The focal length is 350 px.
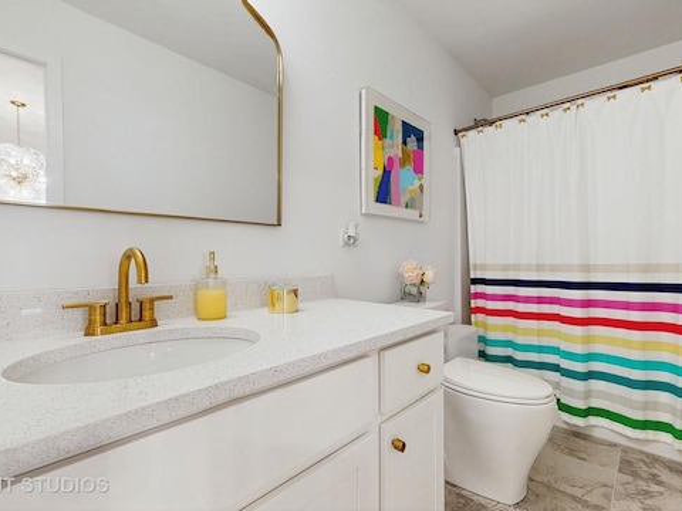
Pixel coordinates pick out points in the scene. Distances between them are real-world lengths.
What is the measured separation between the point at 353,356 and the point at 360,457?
0.22m

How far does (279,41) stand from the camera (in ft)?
4.33

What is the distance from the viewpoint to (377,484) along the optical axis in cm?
80

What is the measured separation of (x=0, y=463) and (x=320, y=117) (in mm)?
1374

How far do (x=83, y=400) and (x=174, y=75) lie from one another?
3.09 ft

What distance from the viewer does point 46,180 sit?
2.78ft

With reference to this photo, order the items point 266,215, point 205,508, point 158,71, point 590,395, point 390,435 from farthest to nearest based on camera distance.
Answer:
point 590,395
point 266,215
point 158,71
point 390,435
point 205,508

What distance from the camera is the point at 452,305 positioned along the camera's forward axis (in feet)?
7.65

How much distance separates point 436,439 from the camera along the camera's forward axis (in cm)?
101

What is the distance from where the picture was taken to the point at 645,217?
5.48 ft

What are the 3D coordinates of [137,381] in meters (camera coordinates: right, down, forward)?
(-0.30, 0.19, 0.53)

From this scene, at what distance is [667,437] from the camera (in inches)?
62.8

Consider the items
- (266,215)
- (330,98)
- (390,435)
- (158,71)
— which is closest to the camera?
(390,435)

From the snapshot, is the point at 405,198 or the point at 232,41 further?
the point at 405,198

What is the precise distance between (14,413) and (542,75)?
10.5 feet

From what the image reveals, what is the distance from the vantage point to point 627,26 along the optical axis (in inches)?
76.9

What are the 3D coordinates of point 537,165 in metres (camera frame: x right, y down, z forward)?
(1.19, -0.54, 2.02)

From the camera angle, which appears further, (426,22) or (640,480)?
(426,22)

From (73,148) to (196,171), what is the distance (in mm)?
299

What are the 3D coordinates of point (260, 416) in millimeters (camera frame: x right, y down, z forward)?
(-127, 261, 574)

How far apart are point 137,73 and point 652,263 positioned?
2.28m

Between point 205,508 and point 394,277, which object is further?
point 394,277

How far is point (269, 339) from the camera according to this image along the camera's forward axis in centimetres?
77
